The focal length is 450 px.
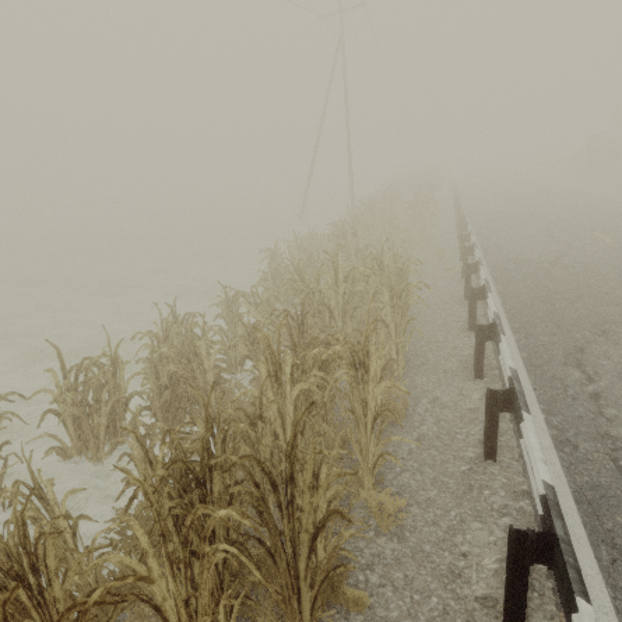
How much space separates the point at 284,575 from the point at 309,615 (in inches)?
17.1

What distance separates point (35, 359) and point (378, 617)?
10.3m

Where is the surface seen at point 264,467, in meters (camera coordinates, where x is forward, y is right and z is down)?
(2.95, -0.32, 1.02)

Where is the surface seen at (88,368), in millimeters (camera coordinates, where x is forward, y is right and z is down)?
(5882, -3081, 786)

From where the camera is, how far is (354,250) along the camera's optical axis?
12.4 metres

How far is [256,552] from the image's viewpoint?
152 inches

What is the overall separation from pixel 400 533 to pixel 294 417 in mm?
1458

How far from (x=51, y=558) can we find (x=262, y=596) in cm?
186

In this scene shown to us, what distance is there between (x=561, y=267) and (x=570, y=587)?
10.8 meters

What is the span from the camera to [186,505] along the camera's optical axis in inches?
113

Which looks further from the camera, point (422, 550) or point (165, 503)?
point (422, 550)

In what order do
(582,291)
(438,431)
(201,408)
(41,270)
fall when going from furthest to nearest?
(41,270) → (582,291) → (201,408) → (438,431)

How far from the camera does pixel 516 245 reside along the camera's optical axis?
15386 millimetres

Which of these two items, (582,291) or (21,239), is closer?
(582,291)

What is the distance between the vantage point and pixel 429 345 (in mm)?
8536

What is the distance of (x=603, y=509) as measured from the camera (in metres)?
4.44

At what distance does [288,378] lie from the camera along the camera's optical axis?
4.20 m

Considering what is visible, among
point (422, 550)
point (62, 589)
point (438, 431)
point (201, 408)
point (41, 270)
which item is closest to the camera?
point (62, 589)

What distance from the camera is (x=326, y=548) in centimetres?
392

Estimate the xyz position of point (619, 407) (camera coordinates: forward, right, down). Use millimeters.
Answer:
(5962, 3670, 1142)
